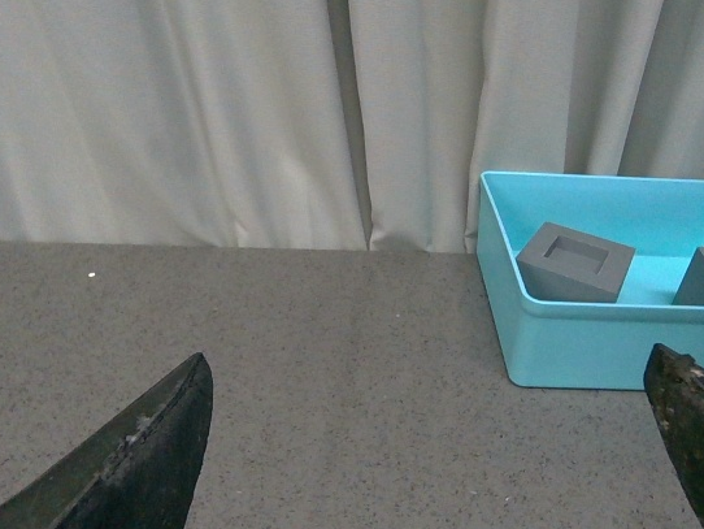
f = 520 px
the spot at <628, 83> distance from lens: 0.514 m.
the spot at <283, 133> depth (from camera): 0.573 m.
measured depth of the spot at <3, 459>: 0.393 m.
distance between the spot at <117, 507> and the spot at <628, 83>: 0.585 m.
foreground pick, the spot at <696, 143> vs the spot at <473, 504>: The spot at <473, 504>.
